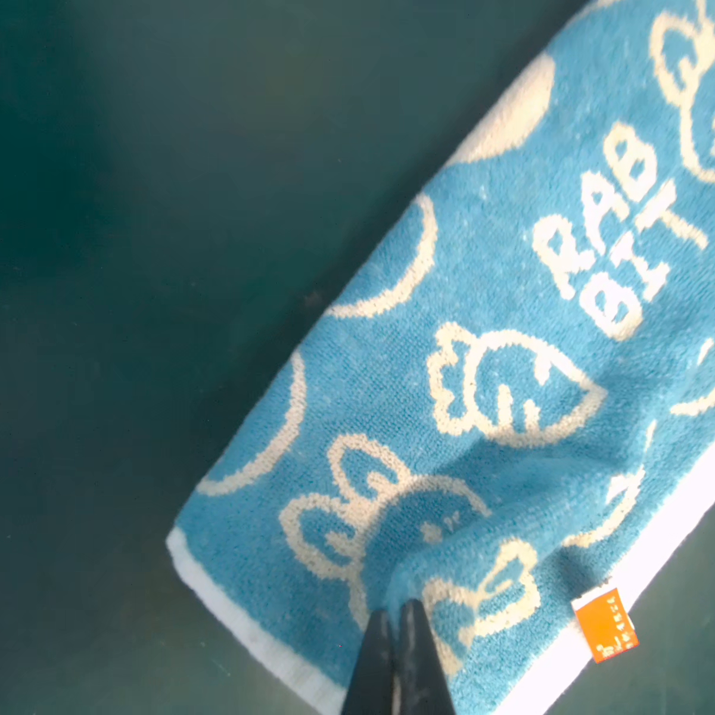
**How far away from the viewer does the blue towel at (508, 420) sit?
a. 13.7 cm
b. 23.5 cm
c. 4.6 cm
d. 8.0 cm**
a

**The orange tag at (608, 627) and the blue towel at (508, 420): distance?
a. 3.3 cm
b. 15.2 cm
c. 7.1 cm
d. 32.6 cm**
c

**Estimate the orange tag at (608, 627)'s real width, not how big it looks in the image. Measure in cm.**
1.5 cm

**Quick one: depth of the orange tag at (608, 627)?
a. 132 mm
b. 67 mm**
a

